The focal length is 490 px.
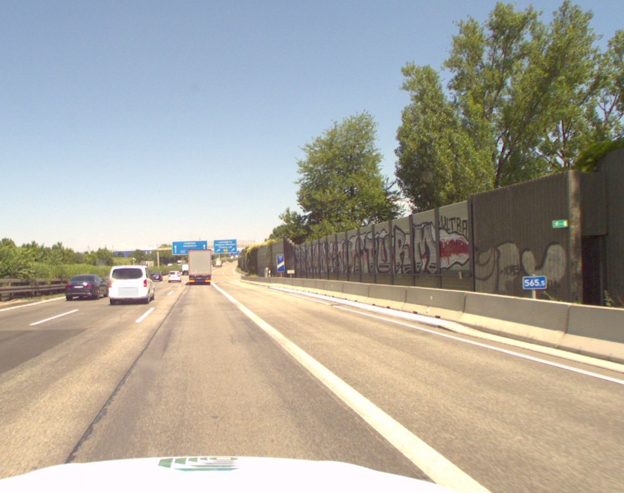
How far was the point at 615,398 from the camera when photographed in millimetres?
6656

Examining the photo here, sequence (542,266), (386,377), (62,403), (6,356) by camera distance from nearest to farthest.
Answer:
(62,403)
(386,377)
(6,356)
(542,266)

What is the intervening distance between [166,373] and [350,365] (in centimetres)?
295

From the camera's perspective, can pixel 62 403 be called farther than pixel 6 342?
No

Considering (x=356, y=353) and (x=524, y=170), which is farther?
(x=524, y=170)

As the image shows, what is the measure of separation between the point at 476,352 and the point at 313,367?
3403 mm

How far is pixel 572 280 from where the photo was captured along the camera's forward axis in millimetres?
12170

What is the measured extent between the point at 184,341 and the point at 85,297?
17.2 meters

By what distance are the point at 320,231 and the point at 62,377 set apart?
3682cm

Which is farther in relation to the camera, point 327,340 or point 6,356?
point 327,340

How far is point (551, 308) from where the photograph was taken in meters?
10.8

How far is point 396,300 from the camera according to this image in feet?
58.8

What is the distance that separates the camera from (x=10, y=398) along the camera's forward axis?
17.2 ft

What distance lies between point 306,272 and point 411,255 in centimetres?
1823

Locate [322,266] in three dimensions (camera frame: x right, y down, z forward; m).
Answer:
(0.34, 1.32, 32.81)

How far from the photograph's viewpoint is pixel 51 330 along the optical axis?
12.0 meters

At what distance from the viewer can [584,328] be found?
32.6 ft

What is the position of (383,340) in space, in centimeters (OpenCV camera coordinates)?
(140, 201, 1123)

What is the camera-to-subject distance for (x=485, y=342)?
36.3ft

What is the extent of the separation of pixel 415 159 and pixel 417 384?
3528 centimetres

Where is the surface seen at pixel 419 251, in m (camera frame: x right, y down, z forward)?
(3.59, 0.21, 19.30)

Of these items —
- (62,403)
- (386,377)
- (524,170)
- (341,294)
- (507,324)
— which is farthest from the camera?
(524,170)

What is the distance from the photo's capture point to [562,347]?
33.2ft
